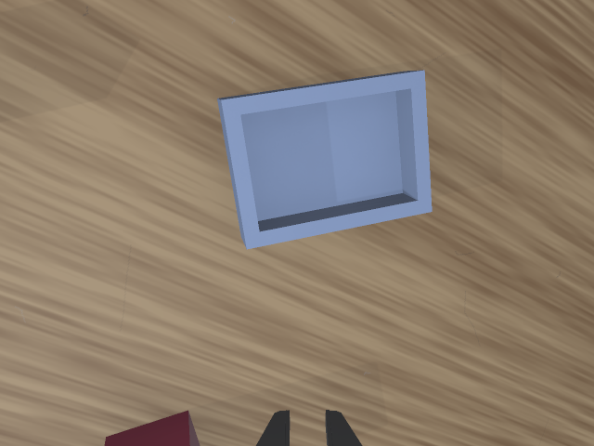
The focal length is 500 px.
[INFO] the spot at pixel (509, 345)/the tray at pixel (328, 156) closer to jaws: The tray
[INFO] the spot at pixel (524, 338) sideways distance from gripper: 13.6 centimeters right
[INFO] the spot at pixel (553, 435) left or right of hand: Right
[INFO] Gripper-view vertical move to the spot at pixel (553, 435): Down
